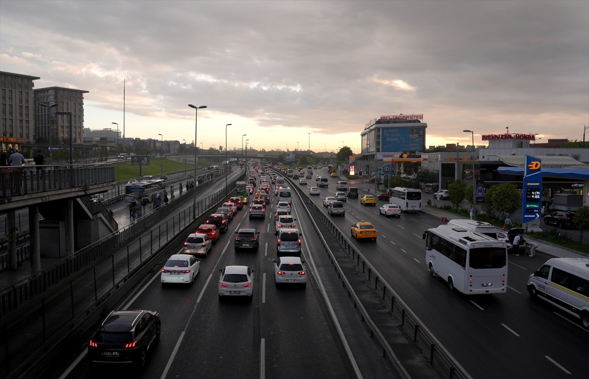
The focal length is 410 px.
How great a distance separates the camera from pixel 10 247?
69.7 feet

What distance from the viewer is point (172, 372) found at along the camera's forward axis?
35.2 feet

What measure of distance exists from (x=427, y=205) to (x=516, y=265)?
33.4 meters

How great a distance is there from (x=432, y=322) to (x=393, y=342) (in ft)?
9.33

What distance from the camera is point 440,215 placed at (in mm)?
47875

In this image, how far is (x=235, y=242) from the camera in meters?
27.0

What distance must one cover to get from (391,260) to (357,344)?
41.5 ft

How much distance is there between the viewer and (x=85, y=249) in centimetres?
2181

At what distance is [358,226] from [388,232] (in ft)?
15.5

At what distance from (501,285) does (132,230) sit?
979 inches

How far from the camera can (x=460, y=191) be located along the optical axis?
1895 inches

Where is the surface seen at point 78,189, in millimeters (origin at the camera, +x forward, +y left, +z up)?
(21531, 11225, -13)

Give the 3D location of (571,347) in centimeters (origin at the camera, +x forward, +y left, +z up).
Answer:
(1289, -862, -492)

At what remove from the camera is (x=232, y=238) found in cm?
3262

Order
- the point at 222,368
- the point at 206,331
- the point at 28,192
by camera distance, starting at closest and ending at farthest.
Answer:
the point at 222,368 → the point at 206,331 → the point at 28,192

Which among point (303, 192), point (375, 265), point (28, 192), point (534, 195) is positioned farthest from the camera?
point (303, 192)

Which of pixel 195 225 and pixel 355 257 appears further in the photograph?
pixel 195 225

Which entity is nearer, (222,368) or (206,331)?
(222,368)

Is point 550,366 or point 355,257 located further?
point 355,257

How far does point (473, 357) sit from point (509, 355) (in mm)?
1107

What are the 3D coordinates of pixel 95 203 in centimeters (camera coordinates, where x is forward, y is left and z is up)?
(2777, 1335, -91)

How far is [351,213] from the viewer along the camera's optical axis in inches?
1922

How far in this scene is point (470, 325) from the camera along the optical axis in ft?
47.9
